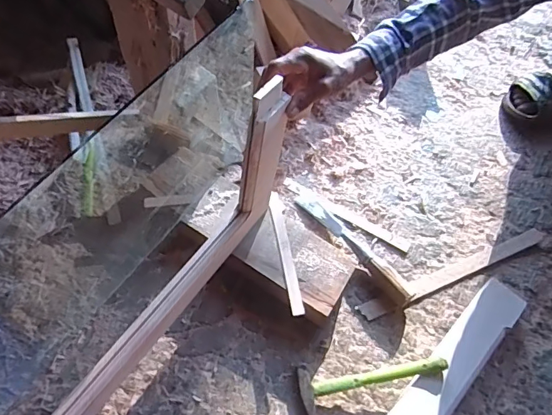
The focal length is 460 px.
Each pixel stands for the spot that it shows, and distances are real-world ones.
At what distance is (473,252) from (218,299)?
49.8 centimetres

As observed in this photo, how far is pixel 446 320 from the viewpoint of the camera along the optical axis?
81.9 centimetres

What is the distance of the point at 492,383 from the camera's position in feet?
2.517

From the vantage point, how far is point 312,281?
0.771 metres

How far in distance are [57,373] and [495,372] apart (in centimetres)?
70.9

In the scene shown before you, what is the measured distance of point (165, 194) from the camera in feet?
2.728

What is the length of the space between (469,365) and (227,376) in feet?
1.280

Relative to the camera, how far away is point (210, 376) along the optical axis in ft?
2.407

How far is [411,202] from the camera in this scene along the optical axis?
93.6 centimetres

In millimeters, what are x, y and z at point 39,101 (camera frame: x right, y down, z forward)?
(-451, -202, 855)

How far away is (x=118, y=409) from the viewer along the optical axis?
69.8 centimetres

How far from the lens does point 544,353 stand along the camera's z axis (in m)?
0.806

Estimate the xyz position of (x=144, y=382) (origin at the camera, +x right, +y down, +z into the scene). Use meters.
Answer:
(-0.207, 0.275, 0.720)

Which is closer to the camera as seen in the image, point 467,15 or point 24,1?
point 467,15

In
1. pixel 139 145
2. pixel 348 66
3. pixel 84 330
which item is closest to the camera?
pixel 348 66

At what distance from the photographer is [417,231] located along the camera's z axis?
0.903m

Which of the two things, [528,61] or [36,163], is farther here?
[528,61]

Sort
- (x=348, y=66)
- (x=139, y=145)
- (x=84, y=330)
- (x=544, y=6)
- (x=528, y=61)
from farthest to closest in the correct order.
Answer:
1. (x=544, y=6)
2. (x=528, y=61)
3. (x=139, y=145)
4. (x=84, y=330)
5. (x=348, y=66)

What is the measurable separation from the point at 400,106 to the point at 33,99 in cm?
78.2

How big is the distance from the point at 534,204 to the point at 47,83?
3.375ft

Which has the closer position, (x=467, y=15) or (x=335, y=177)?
(x=467, y=15)

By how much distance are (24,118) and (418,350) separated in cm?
71.2

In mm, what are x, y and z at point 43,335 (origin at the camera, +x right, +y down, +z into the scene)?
(-366, 202, 717)
